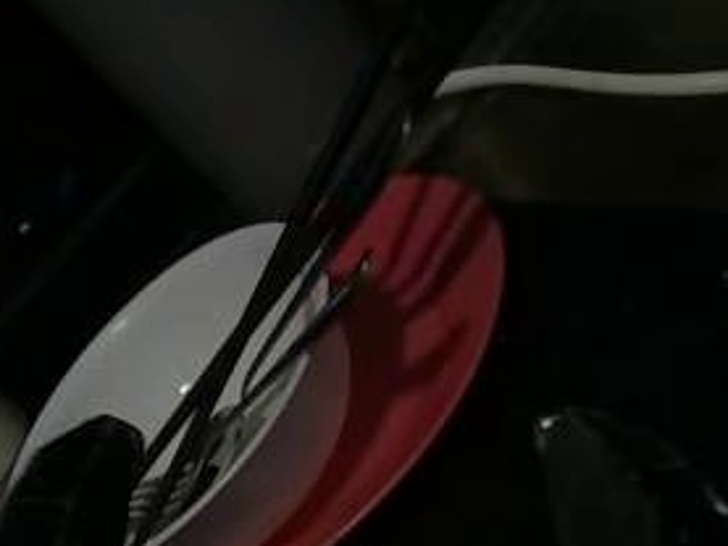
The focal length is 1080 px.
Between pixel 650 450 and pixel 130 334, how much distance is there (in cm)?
35.8

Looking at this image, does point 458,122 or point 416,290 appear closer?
point 416,290

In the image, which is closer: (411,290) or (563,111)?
(411,290)

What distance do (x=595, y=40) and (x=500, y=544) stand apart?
34.0cm

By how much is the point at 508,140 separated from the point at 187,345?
8.53 inches

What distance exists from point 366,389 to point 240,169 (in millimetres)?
166

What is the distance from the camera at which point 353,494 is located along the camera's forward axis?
1.109ft

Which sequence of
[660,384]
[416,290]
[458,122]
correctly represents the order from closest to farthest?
[660,384] < [416,290] < [458,122]

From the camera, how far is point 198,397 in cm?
37.2

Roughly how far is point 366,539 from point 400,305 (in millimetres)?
100

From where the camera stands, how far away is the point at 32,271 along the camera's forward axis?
587mm

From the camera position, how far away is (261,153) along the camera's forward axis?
49.9cm

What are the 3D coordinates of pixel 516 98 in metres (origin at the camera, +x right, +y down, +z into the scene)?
(0.076, -0.089, 0.553)

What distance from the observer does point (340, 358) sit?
363mm

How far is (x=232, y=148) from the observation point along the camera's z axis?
49.7 cm

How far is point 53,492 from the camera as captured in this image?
3.53 inches

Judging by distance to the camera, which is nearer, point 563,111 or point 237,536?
point 237,536

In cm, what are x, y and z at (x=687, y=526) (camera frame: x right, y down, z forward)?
(2.4, 1.9, 8.4)

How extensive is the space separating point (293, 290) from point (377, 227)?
82mm

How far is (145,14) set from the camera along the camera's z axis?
45.7 cm

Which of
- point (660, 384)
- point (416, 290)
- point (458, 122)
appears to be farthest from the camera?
point (458, 122)

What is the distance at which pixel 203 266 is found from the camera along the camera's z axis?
16.84 inches

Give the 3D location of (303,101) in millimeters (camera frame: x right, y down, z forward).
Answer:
(-29, -79, 493)
